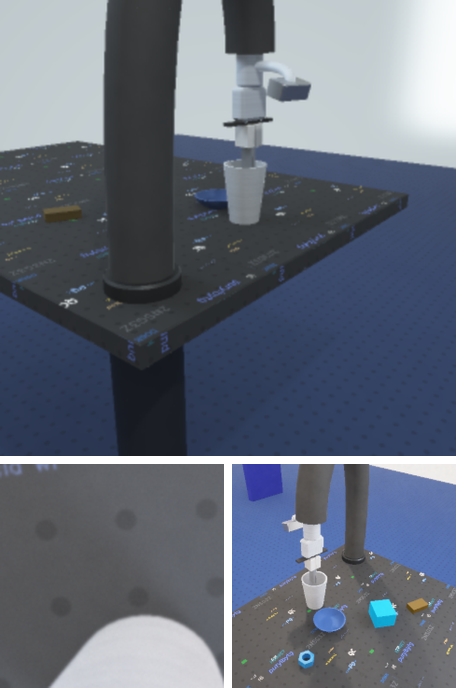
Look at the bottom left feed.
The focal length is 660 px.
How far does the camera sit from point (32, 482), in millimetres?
Around 204mm.

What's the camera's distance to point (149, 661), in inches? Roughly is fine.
Around 6in.

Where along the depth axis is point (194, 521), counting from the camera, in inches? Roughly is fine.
Around 8in.

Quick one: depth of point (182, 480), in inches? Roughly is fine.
Around 8in.

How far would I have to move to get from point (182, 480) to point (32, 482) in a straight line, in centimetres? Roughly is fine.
Around 5cm.

